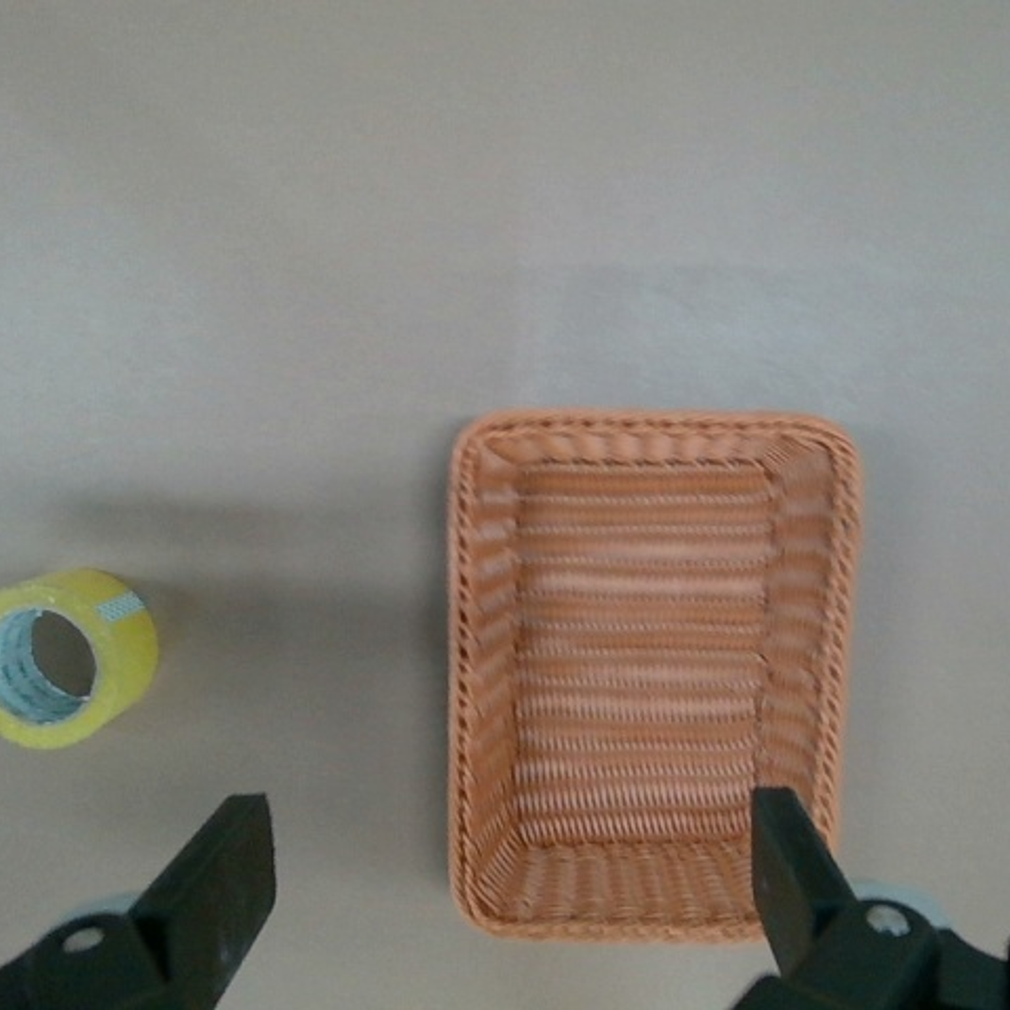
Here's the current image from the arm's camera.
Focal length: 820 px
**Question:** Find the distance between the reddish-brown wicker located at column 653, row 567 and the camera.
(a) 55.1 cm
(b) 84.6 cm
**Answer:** a

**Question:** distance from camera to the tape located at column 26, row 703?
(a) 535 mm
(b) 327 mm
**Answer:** a

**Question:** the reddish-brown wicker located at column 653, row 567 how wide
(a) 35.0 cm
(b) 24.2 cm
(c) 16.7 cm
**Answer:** b

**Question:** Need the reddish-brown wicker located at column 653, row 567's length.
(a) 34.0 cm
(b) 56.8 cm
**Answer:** a

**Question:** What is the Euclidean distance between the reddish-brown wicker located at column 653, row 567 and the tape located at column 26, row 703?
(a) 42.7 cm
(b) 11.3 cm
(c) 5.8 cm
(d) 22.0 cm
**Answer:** a

